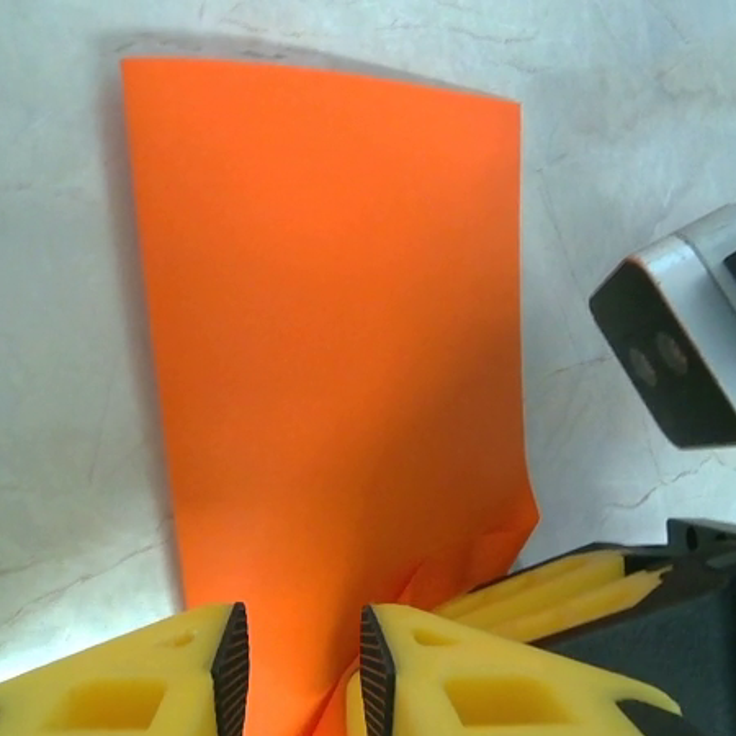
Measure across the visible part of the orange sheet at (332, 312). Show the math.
Physical span ≈ 12.2 cm
Edge pixels: (319, 72), (351, 660)
Apparent span = √((351 - 319)² + (660 - 72)²) = 589 px
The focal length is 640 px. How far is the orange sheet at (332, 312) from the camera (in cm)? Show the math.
Distance from the camera = focal length · physical span / apparent span = 640 · 12.2 / 589 = 13.3 cm
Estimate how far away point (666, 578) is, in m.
0.110
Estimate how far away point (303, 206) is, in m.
0.123
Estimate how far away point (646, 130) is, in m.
0.184
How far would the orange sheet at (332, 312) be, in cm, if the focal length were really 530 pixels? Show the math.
Distance from the camera = focal length · physical span / apparent span = 530 · 12.2 / 589 = 11.0 cm
